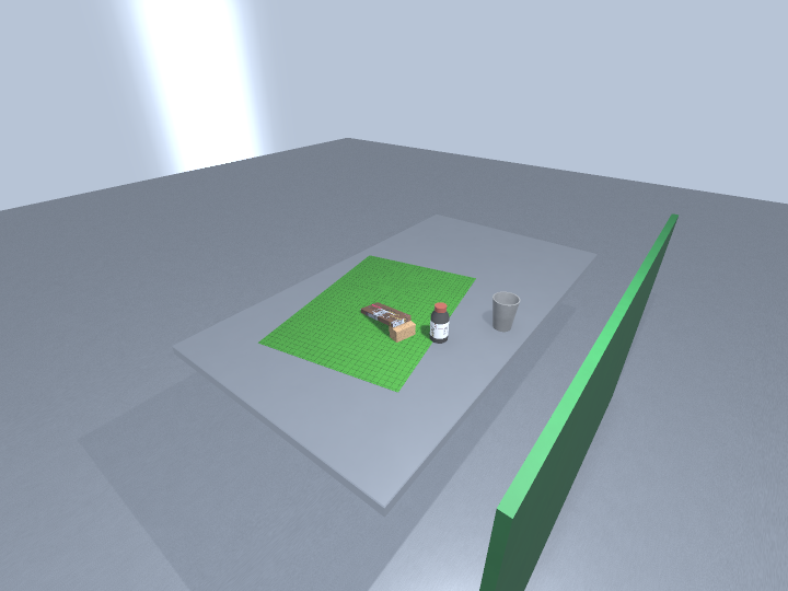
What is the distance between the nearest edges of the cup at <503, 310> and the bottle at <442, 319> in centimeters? 13 centimeters
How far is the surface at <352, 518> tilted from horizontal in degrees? 0 degrees
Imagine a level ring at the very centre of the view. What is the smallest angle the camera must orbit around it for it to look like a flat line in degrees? 31 degrees
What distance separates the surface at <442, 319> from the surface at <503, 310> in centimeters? 17 centimeters
